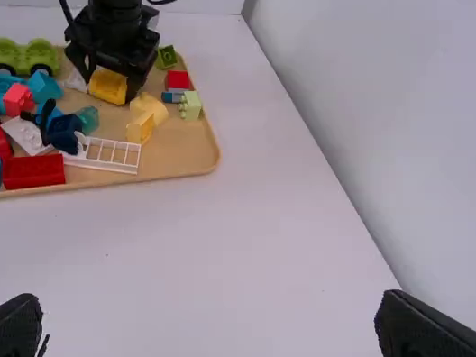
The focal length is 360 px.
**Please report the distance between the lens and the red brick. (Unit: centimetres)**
39.4

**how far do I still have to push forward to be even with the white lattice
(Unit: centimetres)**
35.8

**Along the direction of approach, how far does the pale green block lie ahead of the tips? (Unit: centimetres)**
43.5

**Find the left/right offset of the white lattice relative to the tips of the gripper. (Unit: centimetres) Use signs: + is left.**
11.8

